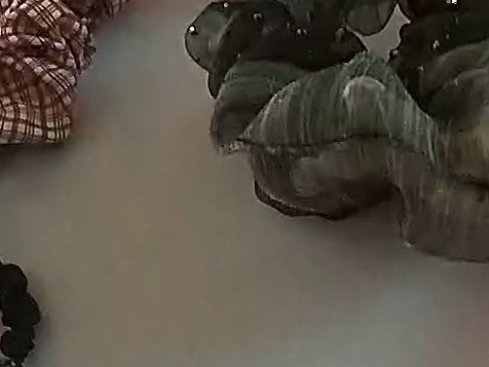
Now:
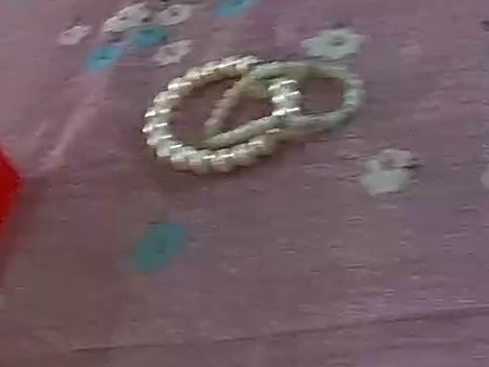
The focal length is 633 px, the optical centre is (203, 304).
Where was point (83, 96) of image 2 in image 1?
out of view
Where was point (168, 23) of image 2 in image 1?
out of view
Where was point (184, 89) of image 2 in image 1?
out of view
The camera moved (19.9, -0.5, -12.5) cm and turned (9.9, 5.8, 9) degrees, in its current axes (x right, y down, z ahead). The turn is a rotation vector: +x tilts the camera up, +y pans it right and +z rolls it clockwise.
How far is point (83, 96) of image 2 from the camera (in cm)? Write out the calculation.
Match in image 1: out of view, so can't triangulate
Estimated depth ~ 31.5 cm
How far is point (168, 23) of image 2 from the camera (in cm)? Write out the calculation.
Match in image 1: out of view, so can't triangulate
Estimated depth ~ 32.2 cm
